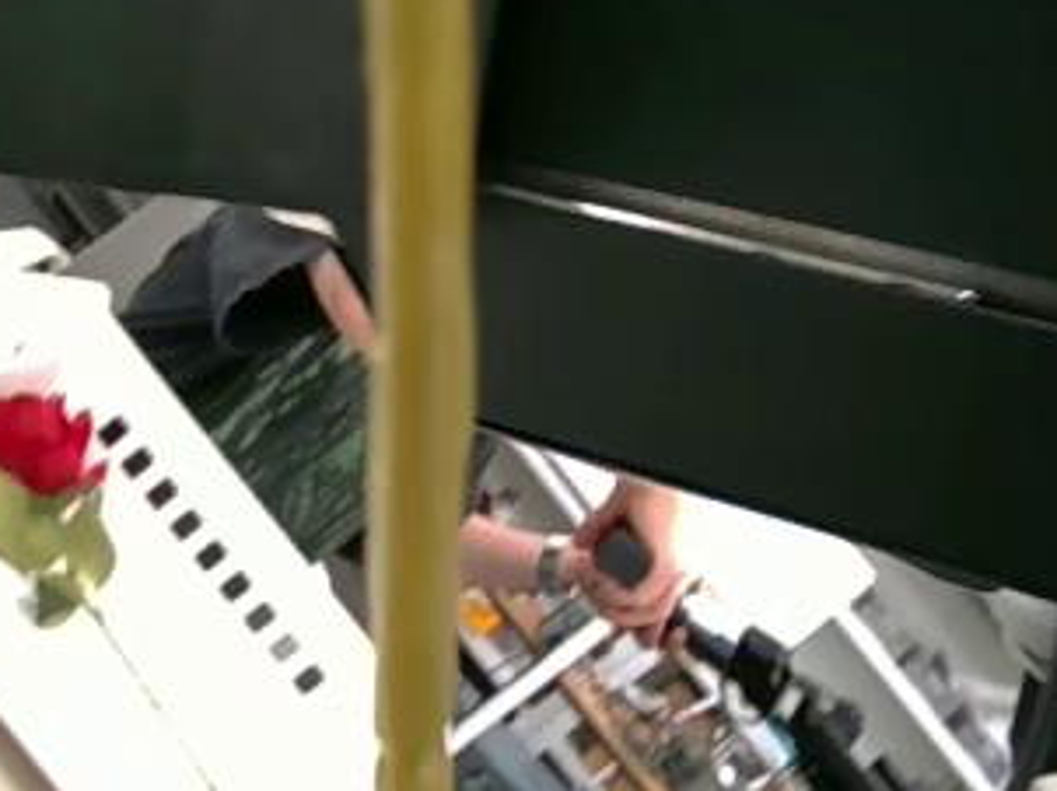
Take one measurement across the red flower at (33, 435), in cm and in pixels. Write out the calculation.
True size ≈ 5.5 cm
Endpoints: (33, 397), (33, 491)
Size in the image = 491 - 397 = 94 px
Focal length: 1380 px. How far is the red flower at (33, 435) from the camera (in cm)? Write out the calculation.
Depth = focal length × true size / size in the image = 1380 × 5.5 / 94 = 80.7 cm
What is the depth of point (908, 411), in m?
0.096
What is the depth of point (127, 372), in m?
0.864
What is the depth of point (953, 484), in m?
0.096
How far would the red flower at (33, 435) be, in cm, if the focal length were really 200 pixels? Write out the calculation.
Depth = focal length × true size / size in the image = 200 × 5.5 / 94 = 11.7 cm
